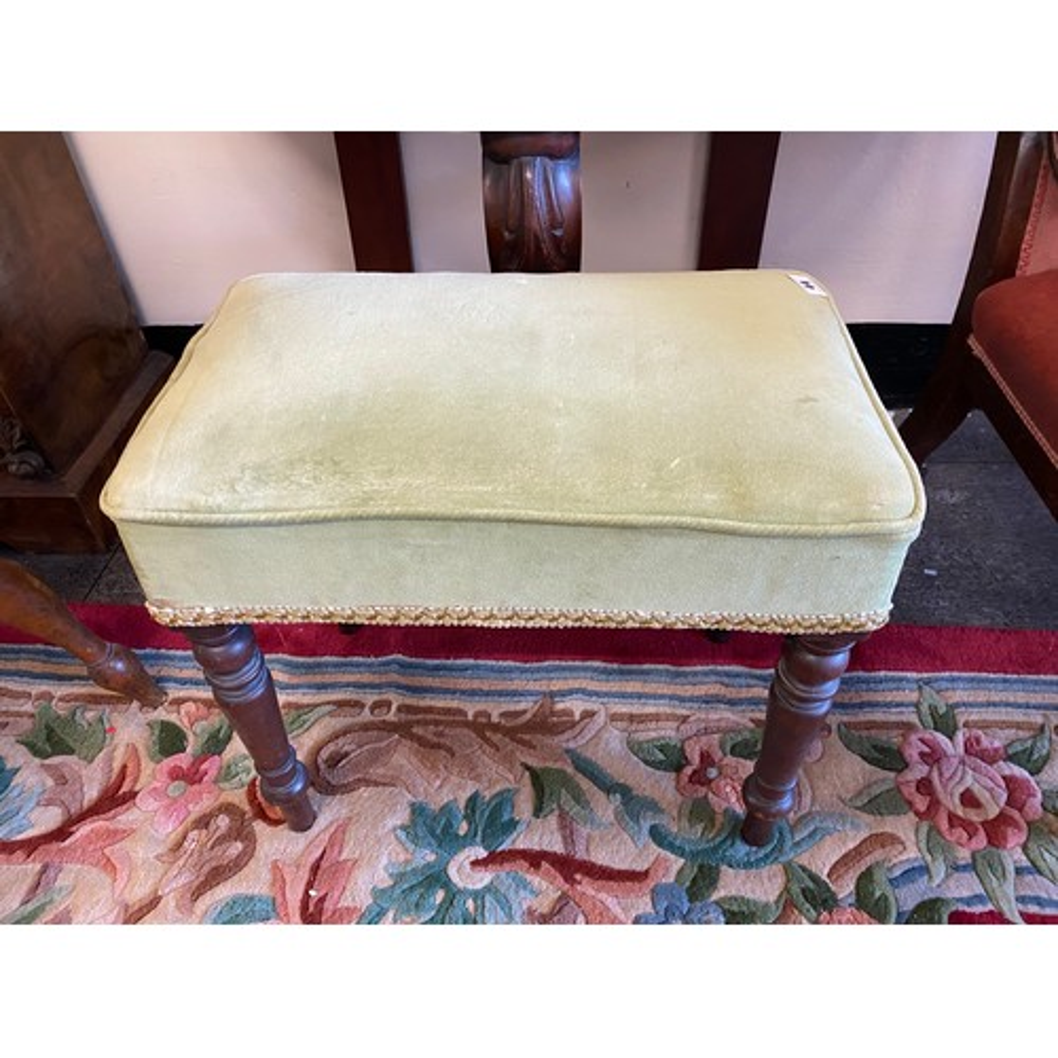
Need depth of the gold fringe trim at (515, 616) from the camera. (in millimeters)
Roughly 969 millimeters.
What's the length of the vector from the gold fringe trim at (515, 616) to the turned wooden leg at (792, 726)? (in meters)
Approximately 0.229 meters.
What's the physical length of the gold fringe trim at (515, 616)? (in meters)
Maybe 0.518 meters.
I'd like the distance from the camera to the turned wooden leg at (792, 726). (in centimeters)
Depth: 101.4 centimeters.
